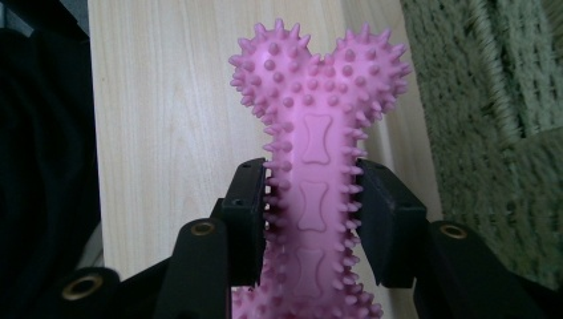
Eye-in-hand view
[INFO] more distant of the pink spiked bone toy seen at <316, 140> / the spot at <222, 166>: the spot at <222, 166>
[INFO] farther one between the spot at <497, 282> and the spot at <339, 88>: the spot at <339, 88>
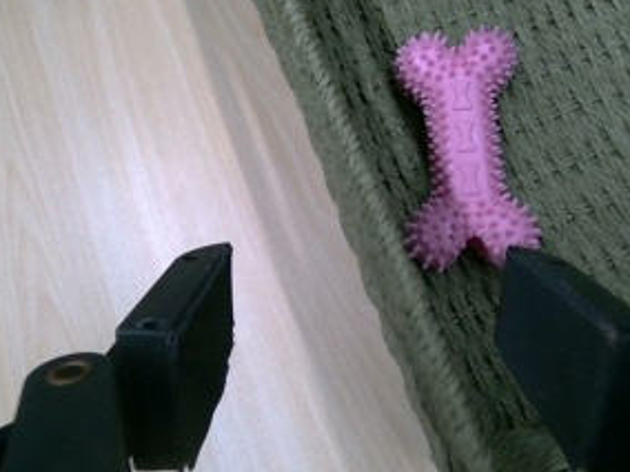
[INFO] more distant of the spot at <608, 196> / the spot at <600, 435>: the spot at <608, 196>
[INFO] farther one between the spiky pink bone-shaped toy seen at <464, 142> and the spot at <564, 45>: the spot at <564, 45>
